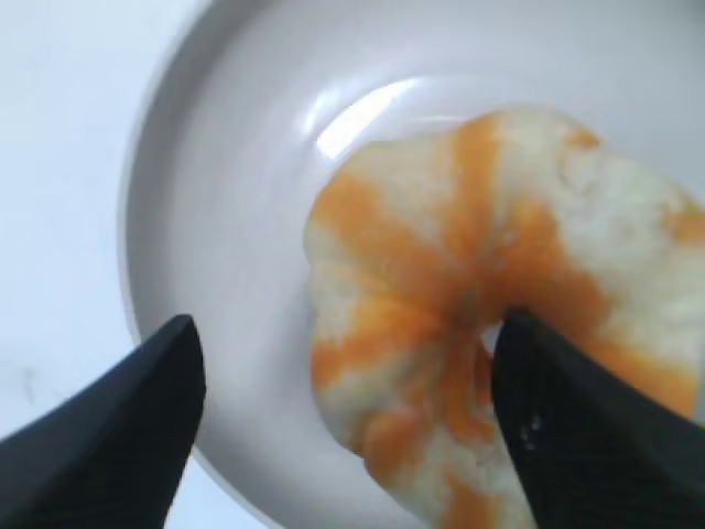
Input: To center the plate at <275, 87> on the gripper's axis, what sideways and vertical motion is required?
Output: Shift 2.5 centimeters left and 4.3 centimeters up.
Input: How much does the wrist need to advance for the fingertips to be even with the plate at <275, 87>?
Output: 10.7 centimeters from the fingertips.
